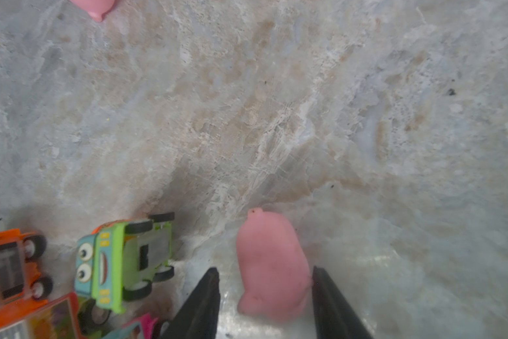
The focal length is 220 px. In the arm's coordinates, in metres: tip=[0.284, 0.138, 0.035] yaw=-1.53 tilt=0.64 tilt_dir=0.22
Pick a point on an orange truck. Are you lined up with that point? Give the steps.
Orange truck: pixel (9, 288)
Spot straight below the gripper: (268, 262)
Offset right in the picture ≈ -0.135 m
Offset up in the picture ≈ -0.012 m
Picture right, in the arm's axes = (cos(yaw), sin(yaw)) = (cos(-1.53), sin(-1.53)) = (0.041, -0.999)
Picture up, in the arm's axes = (-sin(yaw), cos(yaw)) = (0.999, 0.041)
Move = offset right · picture right + offset up · picture up = -0.135 · (0.041, -0.999) + (-0.012) · (0.999, 0.041) = (-0.018, 0.134) m
Target = tip + move = (0.284, 0.138) + (-0.018, 0.134) = (0.266, 0.272) m
Length of the move = √((-0.018)² + 0.134²) = 0.135 m
Lined up (within 0.02 m)? 0.135 ≥ 0.02, so no
